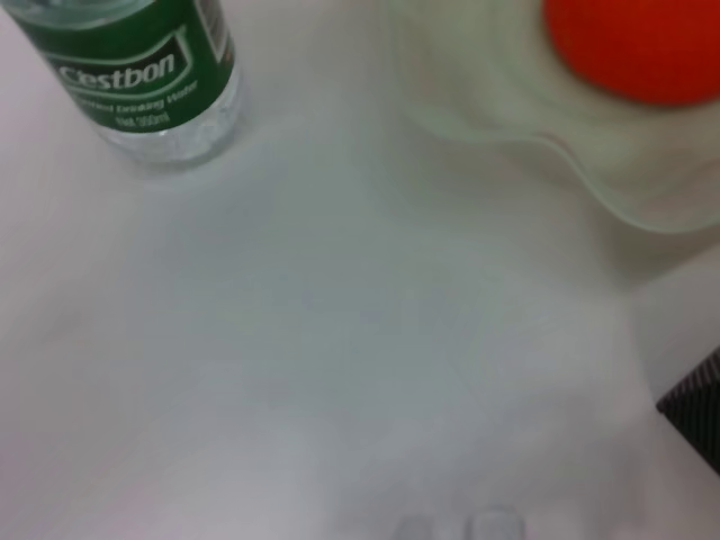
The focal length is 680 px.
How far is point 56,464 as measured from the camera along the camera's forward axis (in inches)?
8.72

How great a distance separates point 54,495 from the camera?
21.8cm

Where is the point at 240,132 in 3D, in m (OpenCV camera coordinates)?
(-0.049, -0.054, 0.262)

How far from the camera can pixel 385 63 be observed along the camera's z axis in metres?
0.271

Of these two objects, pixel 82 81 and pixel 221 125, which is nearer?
pixel 82 81

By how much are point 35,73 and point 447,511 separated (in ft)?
0.744

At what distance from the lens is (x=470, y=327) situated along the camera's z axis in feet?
0.770

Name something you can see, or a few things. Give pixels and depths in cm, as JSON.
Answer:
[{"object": "bottle", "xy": [145, 78], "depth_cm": 20.4}]

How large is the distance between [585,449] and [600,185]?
95 millimetres

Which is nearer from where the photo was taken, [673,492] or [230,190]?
[673,492]

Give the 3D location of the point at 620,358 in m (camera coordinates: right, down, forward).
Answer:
(0.085, 0.029, 0.230)

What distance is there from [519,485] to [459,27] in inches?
6.86

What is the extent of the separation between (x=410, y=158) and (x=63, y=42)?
4.84 inches

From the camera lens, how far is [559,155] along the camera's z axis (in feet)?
0.839

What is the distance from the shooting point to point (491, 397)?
226 millimetres

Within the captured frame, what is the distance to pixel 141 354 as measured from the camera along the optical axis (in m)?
0.233

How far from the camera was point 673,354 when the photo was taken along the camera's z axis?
231 mm
